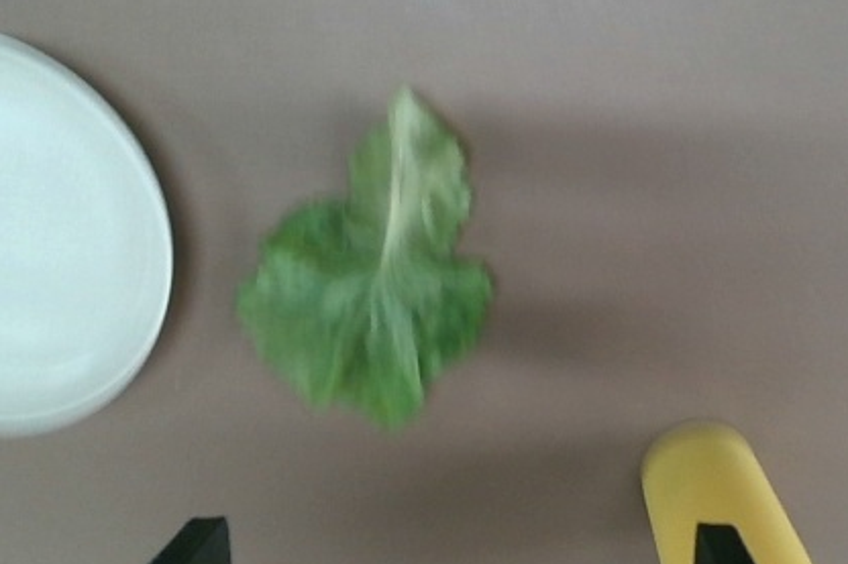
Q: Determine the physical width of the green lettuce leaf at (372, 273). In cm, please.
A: 14.4 cm
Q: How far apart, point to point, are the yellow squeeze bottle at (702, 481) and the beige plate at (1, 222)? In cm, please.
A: Estimated: 37.1 cm.
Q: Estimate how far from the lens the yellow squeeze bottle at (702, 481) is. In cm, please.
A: Depth: 38.7 cm.
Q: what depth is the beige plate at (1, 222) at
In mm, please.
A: 390 mm, roughly.
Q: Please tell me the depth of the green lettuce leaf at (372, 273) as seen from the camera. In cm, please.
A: Estimated at 40.0 cm.
